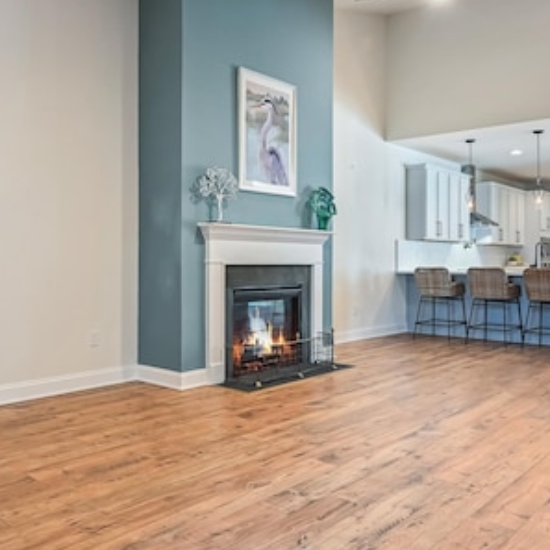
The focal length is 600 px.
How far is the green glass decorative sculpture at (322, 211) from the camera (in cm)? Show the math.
Edge pixels: (317, 187), (328, 230)
True size ≈ 42.5 cm
Size in the image = √((328 − 317)² + (230 − 187)²) = 44 px
Depth = focal length × true size / size in the image = 600 × 42.5 / 44 = 579.5 cm
